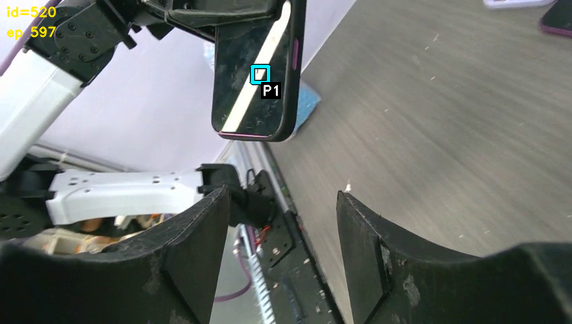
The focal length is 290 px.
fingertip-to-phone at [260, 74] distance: 8.2 cm
